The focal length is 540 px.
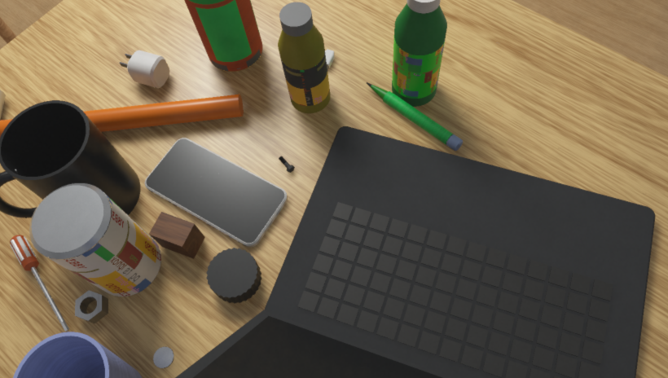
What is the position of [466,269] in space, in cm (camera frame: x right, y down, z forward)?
(12.3, 7.4, 49.9)

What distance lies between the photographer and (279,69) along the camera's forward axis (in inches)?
24.86

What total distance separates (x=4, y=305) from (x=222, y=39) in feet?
1.136

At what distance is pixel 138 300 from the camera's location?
1.709 ft

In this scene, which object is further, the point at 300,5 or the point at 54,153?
the point at 54,153

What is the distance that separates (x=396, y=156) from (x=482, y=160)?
0.091 meters

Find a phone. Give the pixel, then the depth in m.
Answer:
[217, 191], 0.557 m

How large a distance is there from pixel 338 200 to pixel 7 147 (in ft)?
1.002

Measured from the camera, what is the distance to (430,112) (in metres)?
0.592

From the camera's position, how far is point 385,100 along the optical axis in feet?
1.939

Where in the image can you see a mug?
(51, 148)

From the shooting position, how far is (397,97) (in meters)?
0.588

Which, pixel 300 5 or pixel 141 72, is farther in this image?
pixel 141 72

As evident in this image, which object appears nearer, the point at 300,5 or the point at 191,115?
the point at 300,5

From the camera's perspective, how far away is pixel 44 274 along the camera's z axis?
1.770 ft

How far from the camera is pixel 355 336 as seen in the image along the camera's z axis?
0.480m

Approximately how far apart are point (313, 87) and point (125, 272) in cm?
25.7

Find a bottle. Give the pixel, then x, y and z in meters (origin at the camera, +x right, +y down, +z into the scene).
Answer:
[418,49], at (0.080, -0.133, 0.511)

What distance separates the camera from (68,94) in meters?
0.637

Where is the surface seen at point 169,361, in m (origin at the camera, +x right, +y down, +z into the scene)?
(-0.151, 0.158, 0.492)

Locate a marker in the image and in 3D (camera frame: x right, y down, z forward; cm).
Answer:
(419, 118), at (9.1, -7.5, 57.4)
